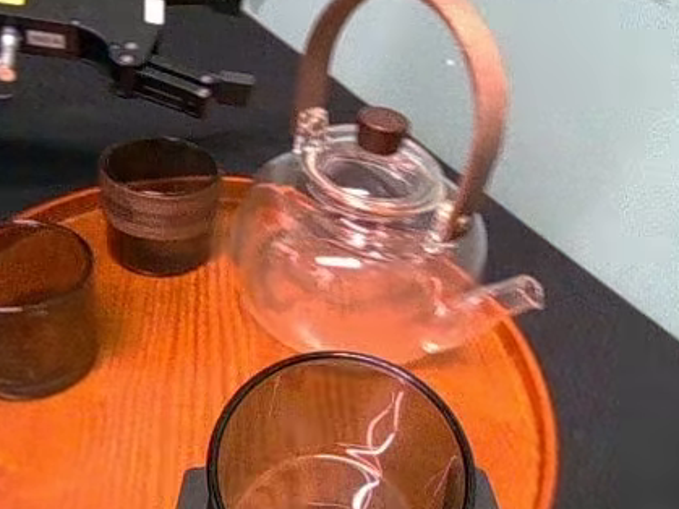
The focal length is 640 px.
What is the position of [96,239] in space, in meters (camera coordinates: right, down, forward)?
(-0.155, -0.010, 0.402)

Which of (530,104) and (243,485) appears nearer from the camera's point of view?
(243,485)

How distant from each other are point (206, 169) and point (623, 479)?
29.2 centimetres

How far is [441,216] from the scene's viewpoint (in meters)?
0.31

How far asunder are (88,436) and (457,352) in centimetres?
20.8

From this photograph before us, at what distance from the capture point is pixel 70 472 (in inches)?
10.44

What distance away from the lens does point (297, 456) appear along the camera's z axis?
196 millimetres

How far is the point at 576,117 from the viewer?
0.48 m

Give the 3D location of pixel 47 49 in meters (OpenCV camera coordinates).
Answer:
(-0.161, -0.113, 0.351)

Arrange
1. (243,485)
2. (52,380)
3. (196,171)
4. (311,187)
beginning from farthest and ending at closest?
(196,171) → (311,187) → (52,380) → (243,485)

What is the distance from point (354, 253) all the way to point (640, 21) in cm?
25.9

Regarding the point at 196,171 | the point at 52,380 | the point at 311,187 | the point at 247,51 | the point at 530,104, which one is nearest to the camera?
the point at 52,380

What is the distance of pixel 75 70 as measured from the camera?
0.61 m

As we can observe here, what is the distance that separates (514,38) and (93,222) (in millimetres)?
341

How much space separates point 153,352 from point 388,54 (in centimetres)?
41.3

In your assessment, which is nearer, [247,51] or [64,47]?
[64,47]

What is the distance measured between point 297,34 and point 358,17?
0.392 feet

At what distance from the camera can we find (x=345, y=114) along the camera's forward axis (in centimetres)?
63.6

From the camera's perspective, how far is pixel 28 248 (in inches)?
12.26

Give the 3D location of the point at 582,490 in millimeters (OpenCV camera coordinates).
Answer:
(121, 118, 314)

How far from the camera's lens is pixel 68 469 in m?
0.27

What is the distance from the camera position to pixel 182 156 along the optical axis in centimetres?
40.5

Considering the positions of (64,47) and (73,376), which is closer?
(73,376)
